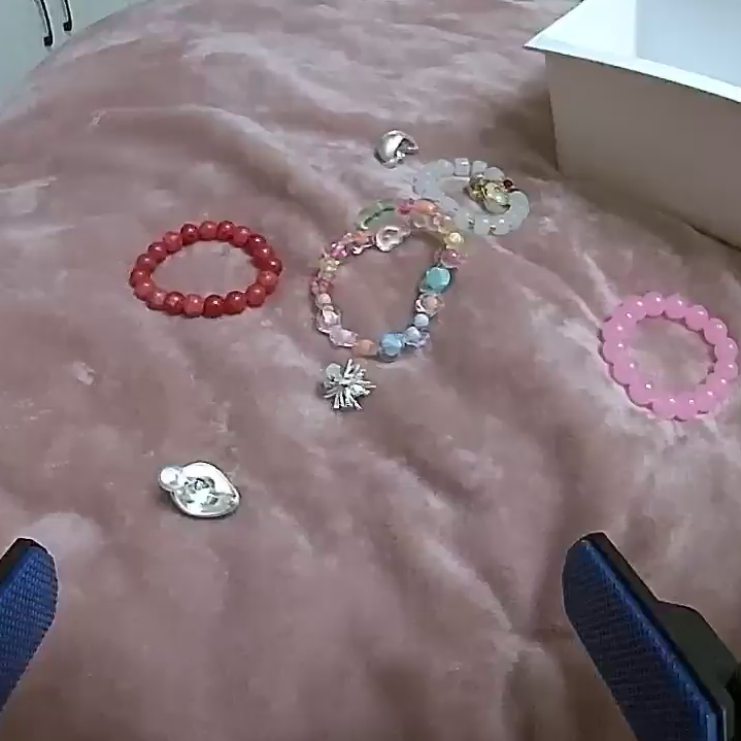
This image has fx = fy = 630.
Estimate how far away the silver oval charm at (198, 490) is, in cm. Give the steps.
Real size: about 2.6 cm
Edge pixels: (165, 490), (237, 490)
Size in the image = 237 - 165 = 72 px
Distance = focal length * real size / size in the image = 630 * 2.6 / 72 = 22.8 cm
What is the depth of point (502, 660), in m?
0.18
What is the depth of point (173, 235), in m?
0.31
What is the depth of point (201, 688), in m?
0.18
